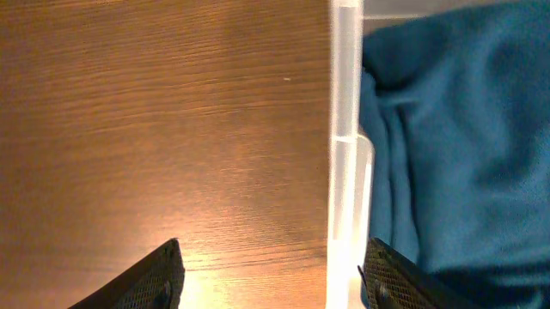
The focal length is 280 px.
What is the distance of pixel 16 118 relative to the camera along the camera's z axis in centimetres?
27.1

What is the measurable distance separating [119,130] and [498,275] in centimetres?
32.9

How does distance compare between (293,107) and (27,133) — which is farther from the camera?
(27,133)

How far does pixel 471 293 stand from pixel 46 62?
39.7cm

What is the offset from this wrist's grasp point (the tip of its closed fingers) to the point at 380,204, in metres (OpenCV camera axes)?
(0.069, -0.001, 0.087)

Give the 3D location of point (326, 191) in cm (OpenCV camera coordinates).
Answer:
(4.8, 3.5, 27.0)

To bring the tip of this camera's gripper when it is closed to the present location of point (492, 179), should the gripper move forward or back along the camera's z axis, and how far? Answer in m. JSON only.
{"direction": "forward", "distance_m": 0.065}

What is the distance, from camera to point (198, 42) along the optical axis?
241 millimetres

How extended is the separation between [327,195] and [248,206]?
0.259ft

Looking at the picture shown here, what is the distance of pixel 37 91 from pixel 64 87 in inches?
1.12

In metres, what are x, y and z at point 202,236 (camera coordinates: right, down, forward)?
(-0.077, 0.085, 0.292)

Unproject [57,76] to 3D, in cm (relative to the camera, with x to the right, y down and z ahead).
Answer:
(-20.4, -7.3, 25.7)

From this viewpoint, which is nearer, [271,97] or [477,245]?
[477,245]

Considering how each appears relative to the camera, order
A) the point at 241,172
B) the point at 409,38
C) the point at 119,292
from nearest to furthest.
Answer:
the point at 119,292 < the point at 409,38 < the point at 241,172

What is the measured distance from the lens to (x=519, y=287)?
18.7 centimetres

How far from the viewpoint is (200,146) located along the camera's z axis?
0.872 ft

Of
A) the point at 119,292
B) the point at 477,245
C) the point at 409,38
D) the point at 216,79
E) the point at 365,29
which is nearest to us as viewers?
the point at 119,292

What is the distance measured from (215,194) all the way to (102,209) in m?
0.12

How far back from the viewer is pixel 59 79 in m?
0.26

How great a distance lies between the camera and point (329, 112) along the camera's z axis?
9.82 inches

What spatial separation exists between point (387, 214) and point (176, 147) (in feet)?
0.64

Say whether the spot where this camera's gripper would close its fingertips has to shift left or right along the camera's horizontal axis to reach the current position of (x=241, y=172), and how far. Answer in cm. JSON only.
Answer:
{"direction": "left", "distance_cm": 3.3}

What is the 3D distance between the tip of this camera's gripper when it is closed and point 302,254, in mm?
209

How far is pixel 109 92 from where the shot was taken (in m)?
0.26

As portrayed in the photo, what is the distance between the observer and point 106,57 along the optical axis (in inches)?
9.83

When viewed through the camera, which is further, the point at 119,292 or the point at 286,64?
the point at 286,64

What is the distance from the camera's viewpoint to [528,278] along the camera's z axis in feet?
0.60
